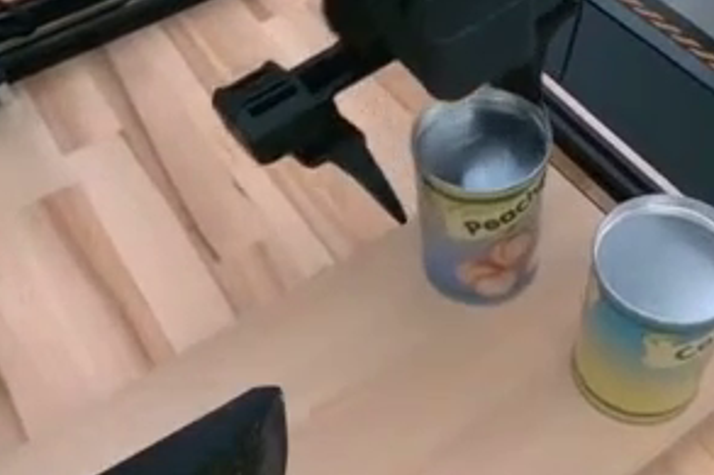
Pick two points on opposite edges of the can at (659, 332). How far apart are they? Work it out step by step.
Real span ≈ 11.3 cm
Opposite edges: (643, 422), (683, 199)
Apparent span = √((683 − 643)² + (422 − 199)²) = 227 px
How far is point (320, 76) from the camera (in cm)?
33.8
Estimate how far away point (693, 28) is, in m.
1.971
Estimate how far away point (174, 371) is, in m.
0.423
